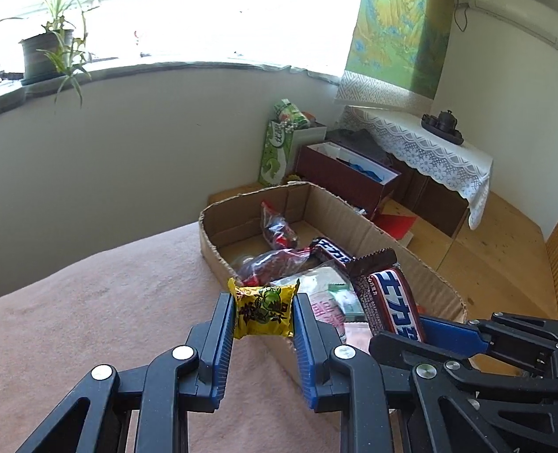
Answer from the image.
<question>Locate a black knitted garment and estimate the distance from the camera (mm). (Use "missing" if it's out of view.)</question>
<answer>missing</answer>
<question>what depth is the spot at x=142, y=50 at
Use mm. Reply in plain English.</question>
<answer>999 millimeters from the camera.</answer>
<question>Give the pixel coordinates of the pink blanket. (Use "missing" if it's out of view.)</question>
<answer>x=70, y=318</answer>
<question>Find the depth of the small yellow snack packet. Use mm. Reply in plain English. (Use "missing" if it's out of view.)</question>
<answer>The small yellow snack packet sits about 114 millimeters away.</answer>
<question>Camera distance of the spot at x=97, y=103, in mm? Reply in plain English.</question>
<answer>It's about 468 millimeters away.</answer>
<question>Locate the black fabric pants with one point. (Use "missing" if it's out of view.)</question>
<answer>missing</answer>
